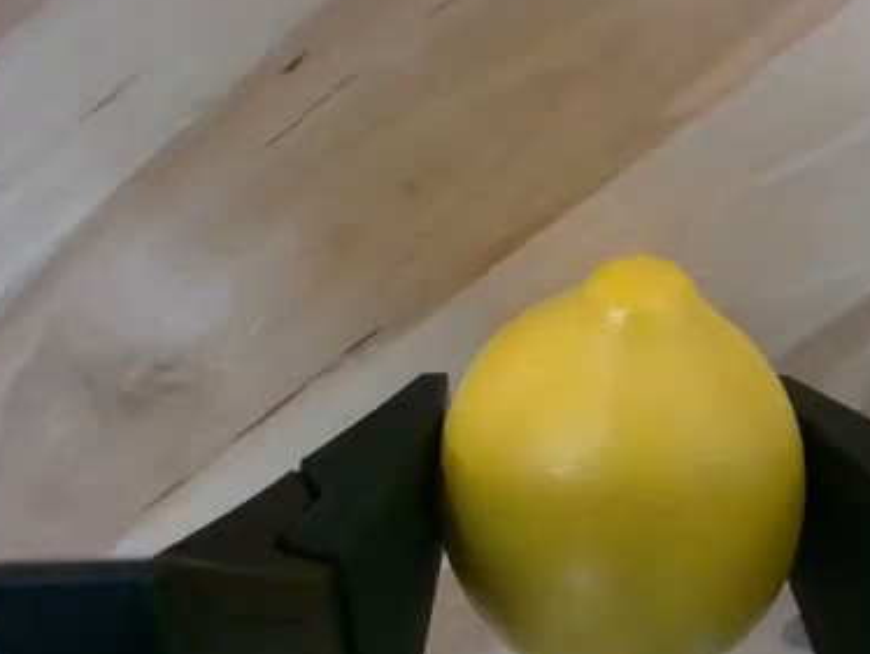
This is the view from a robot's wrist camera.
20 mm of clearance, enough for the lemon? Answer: Nope.
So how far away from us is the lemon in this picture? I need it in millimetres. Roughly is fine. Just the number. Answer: 73
